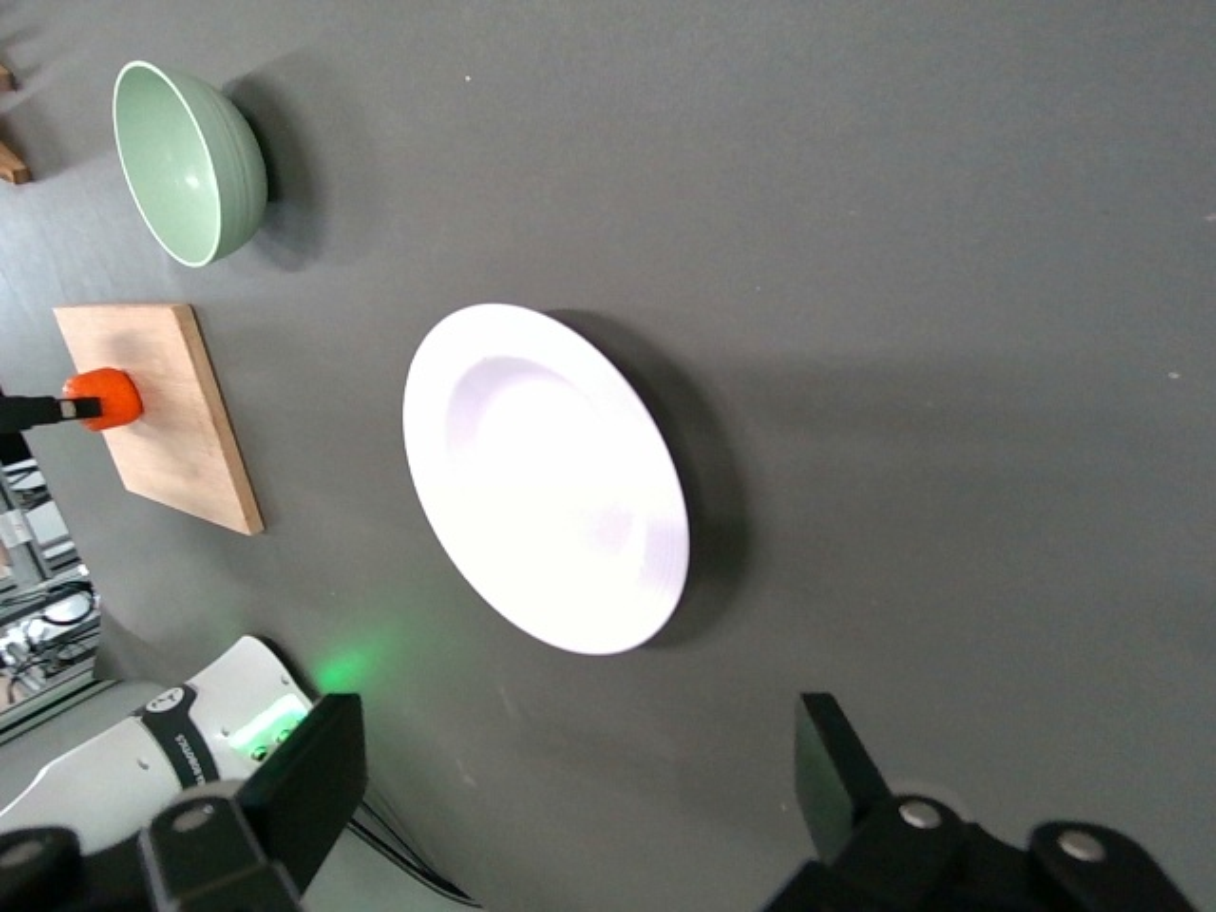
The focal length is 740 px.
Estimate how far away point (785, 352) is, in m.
0.340
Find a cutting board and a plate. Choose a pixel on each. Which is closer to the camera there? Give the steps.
Cutting board: at (175, 456), depth ≈ 80.1 cm
Plate: at (546, 483), depth ≈ 45.6 cm
Depths: 45.6 < 80.1
Closer: plate
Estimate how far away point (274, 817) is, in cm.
11.4
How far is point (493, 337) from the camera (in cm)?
40.2
